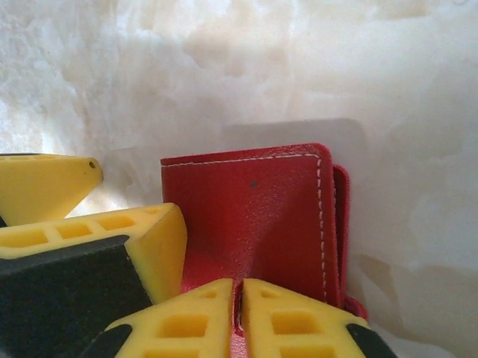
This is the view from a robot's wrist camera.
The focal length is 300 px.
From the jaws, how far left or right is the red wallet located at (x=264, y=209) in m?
Right 0.007 meters
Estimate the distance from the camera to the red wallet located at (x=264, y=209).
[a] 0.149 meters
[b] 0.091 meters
[b] 0.091 meters
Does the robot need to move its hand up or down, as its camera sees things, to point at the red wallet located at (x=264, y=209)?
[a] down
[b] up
[b] up
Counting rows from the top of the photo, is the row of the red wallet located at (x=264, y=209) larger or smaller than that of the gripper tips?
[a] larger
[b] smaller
[b] smaller
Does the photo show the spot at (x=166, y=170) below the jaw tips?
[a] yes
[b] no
[b] no
